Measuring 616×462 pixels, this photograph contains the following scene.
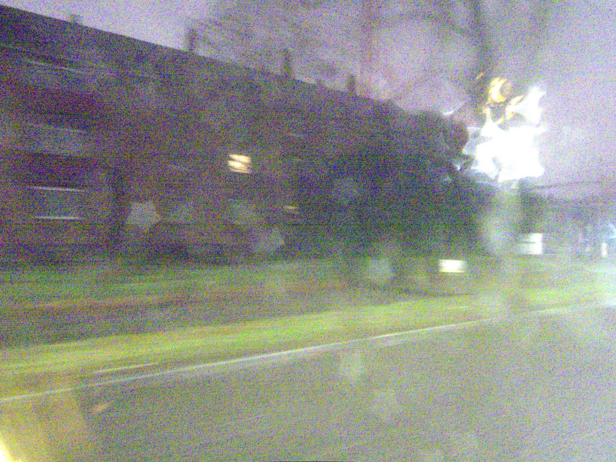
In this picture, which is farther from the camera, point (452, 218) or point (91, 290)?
point (452, 218)

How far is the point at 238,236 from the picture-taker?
2246cm

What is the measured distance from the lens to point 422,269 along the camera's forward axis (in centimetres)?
1239

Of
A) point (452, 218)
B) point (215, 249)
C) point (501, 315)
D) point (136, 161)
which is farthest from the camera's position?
point (215, 249)

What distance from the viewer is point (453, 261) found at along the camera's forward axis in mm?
13234

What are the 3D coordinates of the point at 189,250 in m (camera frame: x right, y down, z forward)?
(-6.57, 1.02, 21.08)

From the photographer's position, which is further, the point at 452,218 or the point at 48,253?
the point at 48,253

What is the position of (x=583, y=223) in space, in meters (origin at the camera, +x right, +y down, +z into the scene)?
(21.84, -0.56, 29.81)

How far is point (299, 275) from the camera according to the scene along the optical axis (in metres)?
10.0

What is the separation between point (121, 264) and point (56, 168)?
296 inches

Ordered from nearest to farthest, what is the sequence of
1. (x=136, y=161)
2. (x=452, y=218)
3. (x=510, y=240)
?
(x=510, y=240), (x=452, y=218), (x=136, y=161)

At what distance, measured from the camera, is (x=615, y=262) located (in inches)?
1094

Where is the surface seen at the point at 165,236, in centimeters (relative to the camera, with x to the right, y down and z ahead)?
(-763, 29, 2044)

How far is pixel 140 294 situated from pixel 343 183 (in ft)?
32.3

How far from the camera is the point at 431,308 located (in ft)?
23.4

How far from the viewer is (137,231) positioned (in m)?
19.7

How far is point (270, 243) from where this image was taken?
23572mm

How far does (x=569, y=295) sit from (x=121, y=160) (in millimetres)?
19493

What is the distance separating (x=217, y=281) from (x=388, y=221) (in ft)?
22.2

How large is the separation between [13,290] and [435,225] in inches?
482

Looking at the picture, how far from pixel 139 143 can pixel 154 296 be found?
14.3 m

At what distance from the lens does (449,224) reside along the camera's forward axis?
15.0 metres

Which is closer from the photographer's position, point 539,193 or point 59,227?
point 539,193
